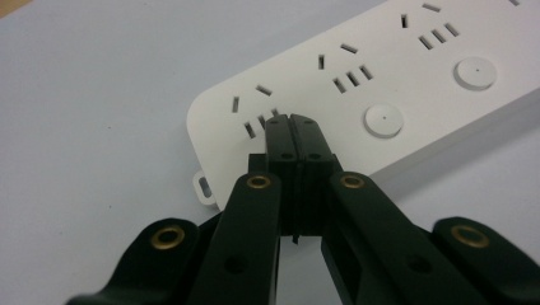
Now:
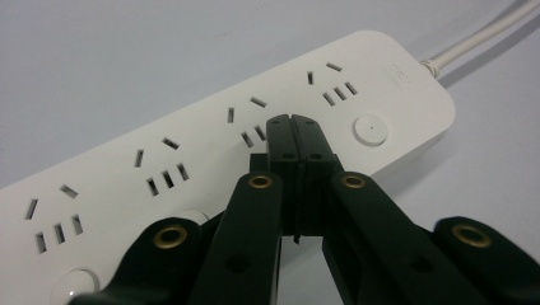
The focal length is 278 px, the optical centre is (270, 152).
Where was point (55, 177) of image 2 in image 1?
[248, 79]
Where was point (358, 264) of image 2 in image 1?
on the gripper
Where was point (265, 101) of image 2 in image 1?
[437, 6]
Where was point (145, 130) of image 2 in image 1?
[321, 38]
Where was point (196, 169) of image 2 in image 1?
[378, 70]
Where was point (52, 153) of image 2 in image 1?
[214, 75]
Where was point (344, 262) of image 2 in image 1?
on the gripper
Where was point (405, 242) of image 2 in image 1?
on the gripper
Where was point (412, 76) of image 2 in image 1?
out of view
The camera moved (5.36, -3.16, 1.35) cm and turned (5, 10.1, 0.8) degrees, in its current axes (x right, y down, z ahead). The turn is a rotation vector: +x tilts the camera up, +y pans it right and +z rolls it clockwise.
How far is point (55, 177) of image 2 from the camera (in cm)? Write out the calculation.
Match in image 1: (248, 79)
Lens distortion: small
Without the rotation = (248, 79) rotated by (-5, -10.1, -0.8) degrees = (197, 103)
Disparity in x = 197 - 55 = 142 px
Pixels from centre = 197 - 270 = -73 px
Depth = (focal length × move right - pixels from centre × move ahead) / disparity = (278 × 5.36 - (-73) × 1.35) / 142 = (1490.08 - (-98.55)) / 142 = 1588.63 / 142 = 11.2 cm
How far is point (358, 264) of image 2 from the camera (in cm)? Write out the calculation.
Match in image 1: it moves with the camera, so can't triangulate
Estimated depth ≈ 6.3 cm
